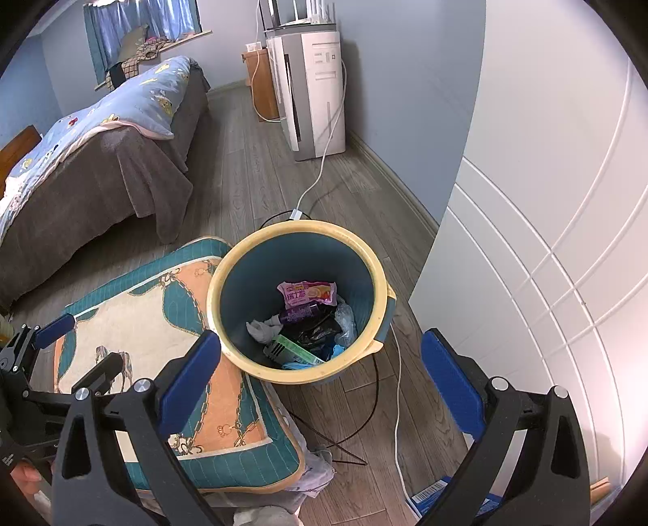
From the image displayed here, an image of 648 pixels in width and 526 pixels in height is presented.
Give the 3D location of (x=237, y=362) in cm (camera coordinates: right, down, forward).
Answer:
(-10.5, 12.1, 28.3)

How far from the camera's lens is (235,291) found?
39.8 centimetres

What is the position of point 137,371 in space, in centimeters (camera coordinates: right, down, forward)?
(-30.7, 17.9, 30.7)

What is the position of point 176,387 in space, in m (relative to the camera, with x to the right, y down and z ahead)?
(-0.048, 0.041, 0.066)

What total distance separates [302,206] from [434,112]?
0.53m

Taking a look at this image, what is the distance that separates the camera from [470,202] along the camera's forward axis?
28.4cm

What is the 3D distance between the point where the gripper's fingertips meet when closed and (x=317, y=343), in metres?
0.36

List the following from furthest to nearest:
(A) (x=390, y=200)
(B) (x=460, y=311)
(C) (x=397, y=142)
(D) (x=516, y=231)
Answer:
(A) (x=390, y=200)
(C) (x=397, y=142)
(B) (x=460, y=311)
(D) (x=516, y=231)

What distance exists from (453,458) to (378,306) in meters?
0.43

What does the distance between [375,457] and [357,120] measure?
114.4 cm

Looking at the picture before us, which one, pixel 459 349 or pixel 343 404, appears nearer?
pixel 459 349

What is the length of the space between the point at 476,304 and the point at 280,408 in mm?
346

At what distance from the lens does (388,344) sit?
0.55 meters

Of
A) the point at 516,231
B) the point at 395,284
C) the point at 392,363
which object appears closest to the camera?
the point at 516,231

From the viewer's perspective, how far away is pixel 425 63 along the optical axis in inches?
16.15

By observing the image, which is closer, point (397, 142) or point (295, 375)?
point (295, 375)

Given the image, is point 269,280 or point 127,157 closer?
point 269,280

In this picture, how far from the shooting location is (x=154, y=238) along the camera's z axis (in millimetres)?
834

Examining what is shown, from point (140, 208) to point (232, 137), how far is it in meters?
0.87

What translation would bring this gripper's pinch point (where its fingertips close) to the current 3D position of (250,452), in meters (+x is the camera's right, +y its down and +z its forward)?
(-0.089, 0.197, 0.108)

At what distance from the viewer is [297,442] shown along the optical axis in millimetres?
299

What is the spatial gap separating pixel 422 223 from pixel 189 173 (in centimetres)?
111.8

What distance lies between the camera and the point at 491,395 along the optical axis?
0.06 meters

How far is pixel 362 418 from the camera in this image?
449mm

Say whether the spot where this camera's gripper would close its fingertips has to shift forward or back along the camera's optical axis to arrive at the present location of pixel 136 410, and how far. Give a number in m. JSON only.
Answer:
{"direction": "back", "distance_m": 0.081}

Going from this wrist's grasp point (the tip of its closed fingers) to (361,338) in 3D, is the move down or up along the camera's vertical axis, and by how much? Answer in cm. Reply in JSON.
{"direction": "down", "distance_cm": 5.3}

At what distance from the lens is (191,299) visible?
0.38 meters
